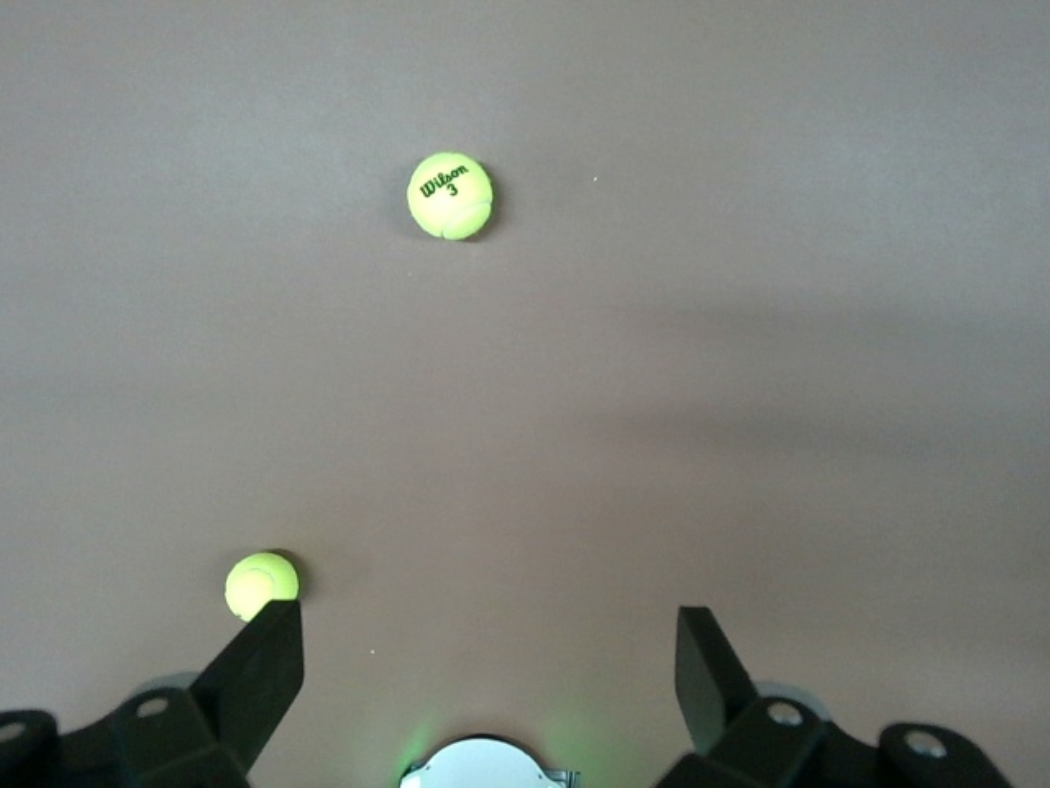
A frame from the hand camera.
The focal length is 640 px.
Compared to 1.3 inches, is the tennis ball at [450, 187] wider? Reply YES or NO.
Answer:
YES
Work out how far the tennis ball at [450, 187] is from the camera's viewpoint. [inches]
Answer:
The tennis ball at [450, 187] appears at a camera distance of 19.5 inches.
